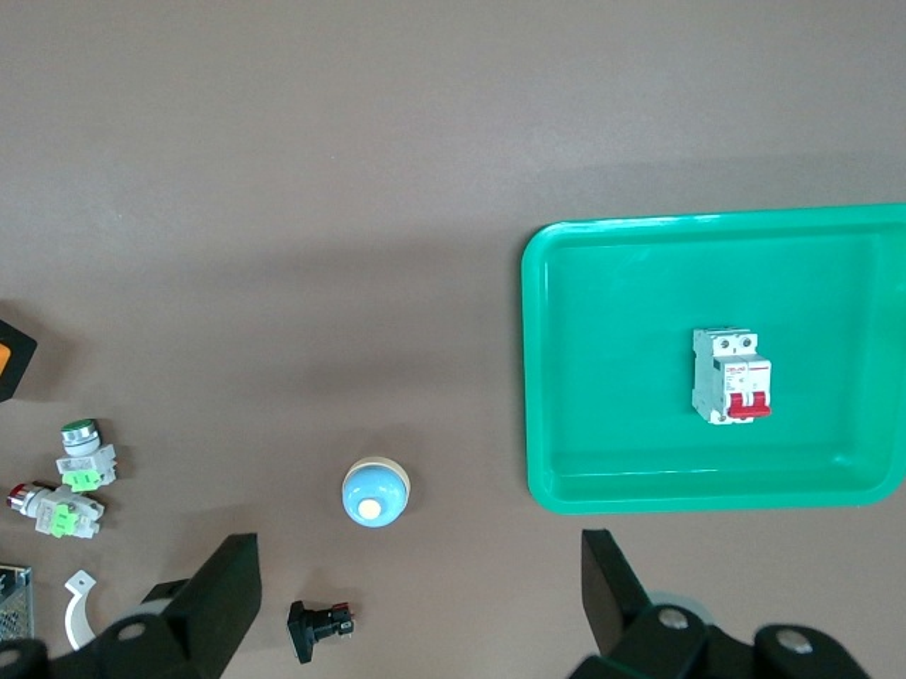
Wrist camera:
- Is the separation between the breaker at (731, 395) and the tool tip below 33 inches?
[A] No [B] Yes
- [B] Yes
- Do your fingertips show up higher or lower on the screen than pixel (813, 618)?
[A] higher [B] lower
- [A] higher
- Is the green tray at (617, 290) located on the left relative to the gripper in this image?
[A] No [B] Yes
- [A] No
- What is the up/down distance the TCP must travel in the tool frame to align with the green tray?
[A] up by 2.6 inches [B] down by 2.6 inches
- [A] up by 2.6 inches
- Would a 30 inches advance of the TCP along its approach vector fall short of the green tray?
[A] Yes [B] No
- [B] No
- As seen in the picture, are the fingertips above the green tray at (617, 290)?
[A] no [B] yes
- [A] no
